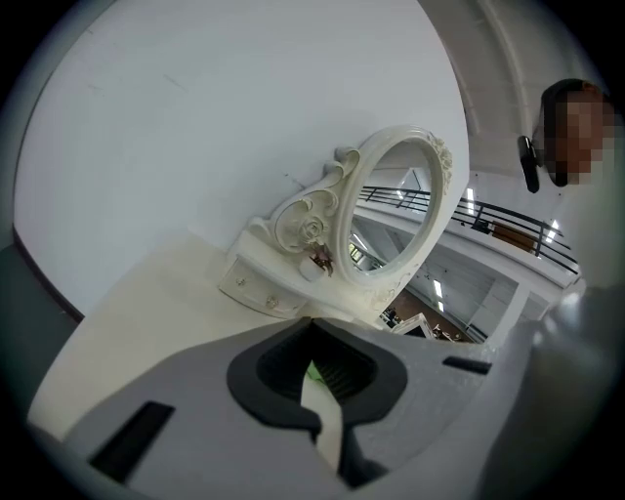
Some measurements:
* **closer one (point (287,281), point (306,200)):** point (287,281)
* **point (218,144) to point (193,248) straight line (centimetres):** 23.5
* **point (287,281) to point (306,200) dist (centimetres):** 19.4
